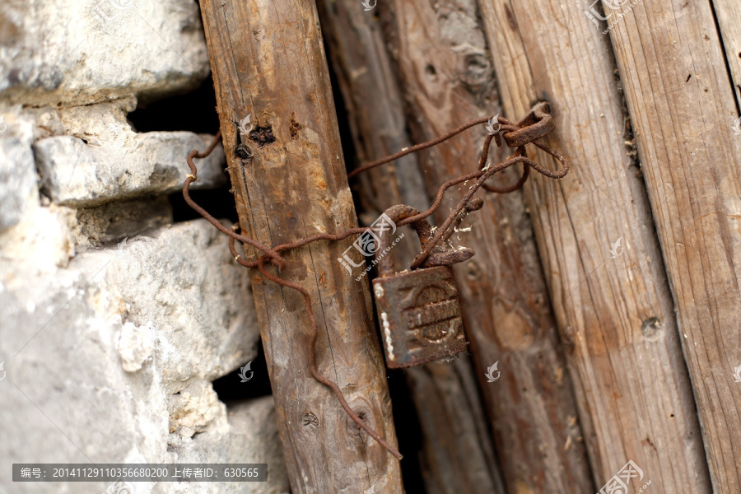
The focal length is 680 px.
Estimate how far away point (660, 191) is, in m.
0.360
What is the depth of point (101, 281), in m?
0.316
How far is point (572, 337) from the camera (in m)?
0.401
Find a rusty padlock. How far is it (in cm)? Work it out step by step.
Position in the image: (417, 301)
Edges: (409, 206), (424, 362)
Apparent size = sqrt((424 - 409)**2 + (362 - 206)**2) = 157 px
Real size ~ 7.7 cm
Distance = focal length * real size / apparent size = 680 * 7.7 / 157 = 33.4 cm
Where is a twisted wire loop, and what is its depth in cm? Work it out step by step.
Position in the image: (466, 205)
Edges: (272, 281), (552, 129)
Apparent size = sqrt((552 - 272)**2 + (281 - 129)**2) = 319 px
Real size ~ 16.2 cm
Distance = focal length * real size / apparent size = 680 * 16.2 / 319 = 34.5 cm
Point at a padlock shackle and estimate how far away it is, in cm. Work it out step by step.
Position in the image: (423, 240)
Edges: (379, 233), (473, 256)
Apparent size = sqrt((473 - 379)**2 + (256 - 233)**2) = 97 px
Real size ~ 4.8 cm
Distance = focal length * real size / apparent size = 680 * 4.8 / 97 = 33.6 cm
